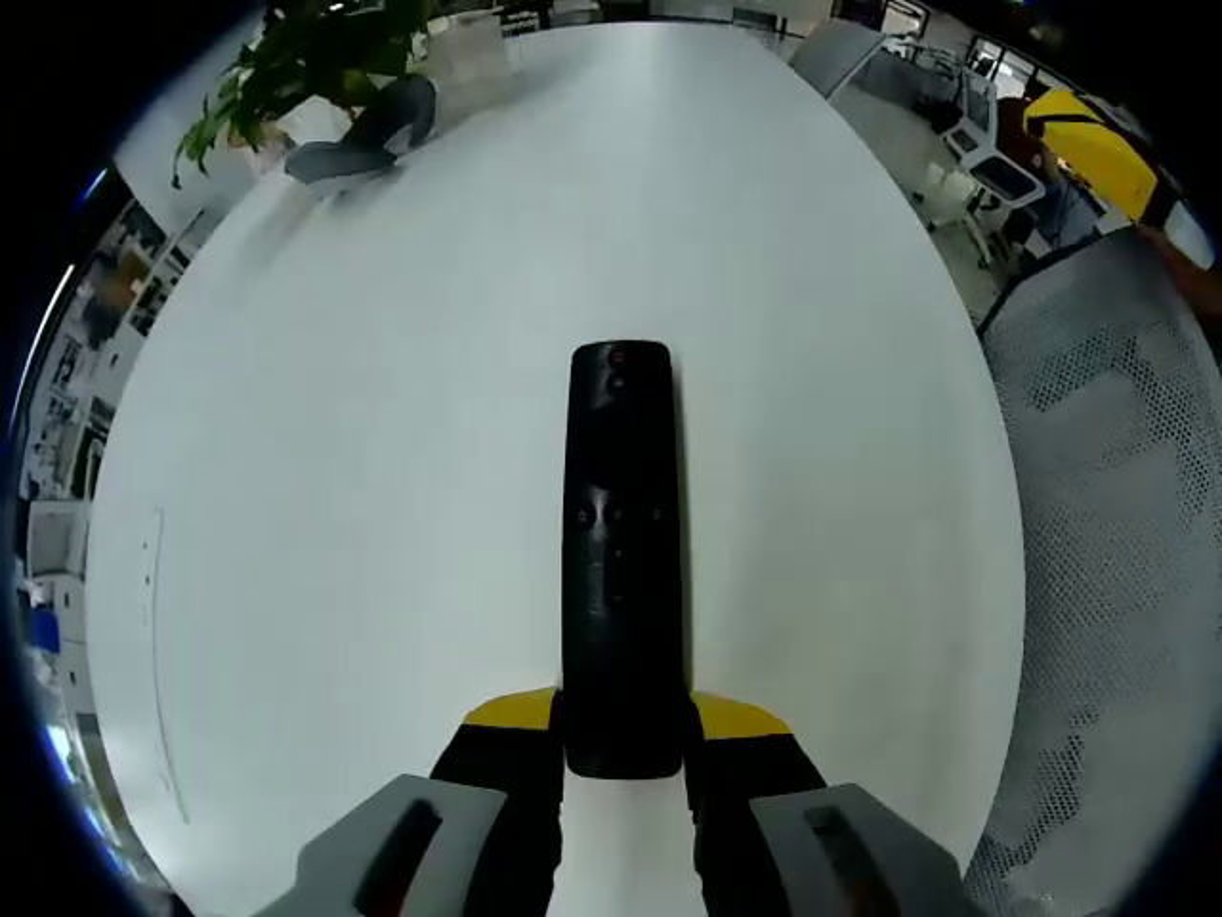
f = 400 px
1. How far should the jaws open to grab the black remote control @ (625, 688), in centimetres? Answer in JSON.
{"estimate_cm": 3.6}
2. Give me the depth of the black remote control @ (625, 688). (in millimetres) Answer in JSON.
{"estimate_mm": 108}
